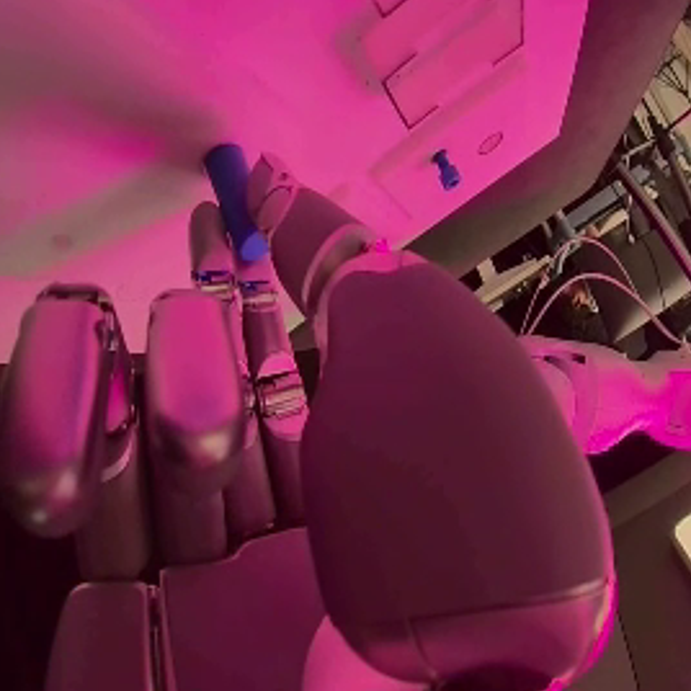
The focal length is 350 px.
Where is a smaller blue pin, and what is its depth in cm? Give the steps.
Position in the image: (228, 168)
Endpoints: (219, 145), (258, 259)
Apparent size = sqrt((258 - 219)**2 + (259 - 145)**2) = 120 px
Physical size ~ 4.3 cm
Distance = focal length * physical size / apparent size = 350 * 4.3 / 120 = 12.5 cm
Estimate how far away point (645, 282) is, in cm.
110.4
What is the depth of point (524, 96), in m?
0.206
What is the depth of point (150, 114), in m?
0.108
